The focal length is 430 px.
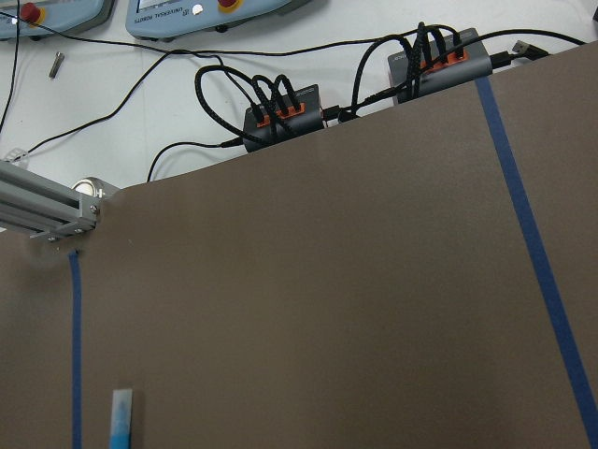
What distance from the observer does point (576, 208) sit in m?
0.298

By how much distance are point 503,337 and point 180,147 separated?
435 millimetres

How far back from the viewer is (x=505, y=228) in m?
0.310

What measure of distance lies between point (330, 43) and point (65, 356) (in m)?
0.449

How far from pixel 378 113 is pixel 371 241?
0.111 meters

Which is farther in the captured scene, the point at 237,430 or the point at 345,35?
the point at 345,35

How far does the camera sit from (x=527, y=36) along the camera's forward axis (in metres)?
0.445

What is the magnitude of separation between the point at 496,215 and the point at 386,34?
291 millimetres

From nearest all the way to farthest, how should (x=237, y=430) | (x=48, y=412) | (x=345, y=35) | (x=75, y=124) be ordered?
(x=237, y=430) → (x=48, y=412) → (x=345, y=35) → (x=75, y=124)

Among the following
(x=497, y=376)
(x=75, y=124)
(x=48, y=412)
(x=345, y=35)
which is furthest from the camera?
(x=75, y=124)

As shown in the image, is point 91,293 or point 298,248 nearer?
point 298,248

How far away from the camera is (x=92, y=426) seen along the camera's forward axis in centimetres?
38.0

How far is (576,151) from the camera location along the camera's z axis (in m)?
0.308

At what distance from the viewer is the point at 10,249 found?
46.6 centimetres

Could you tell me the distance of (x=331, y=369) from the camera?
0.326 m

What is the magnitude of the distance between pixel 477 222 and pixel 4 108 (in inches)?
29.54

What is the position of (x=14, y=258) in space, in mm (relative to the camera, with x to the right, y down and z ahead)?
(-305, 38, 461)

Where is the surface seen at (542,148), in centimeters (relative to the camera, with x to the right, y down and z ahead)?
(17.8, -5.5, 31.6)

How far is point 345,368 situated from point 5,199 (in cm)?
30.2

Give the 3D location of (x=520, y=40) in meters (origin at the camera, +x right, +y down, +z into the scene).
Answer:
(0.224, -0.184, 0.435)

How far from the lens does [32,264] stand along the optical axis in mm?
450

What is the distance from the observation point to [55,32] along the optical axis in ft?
2.209
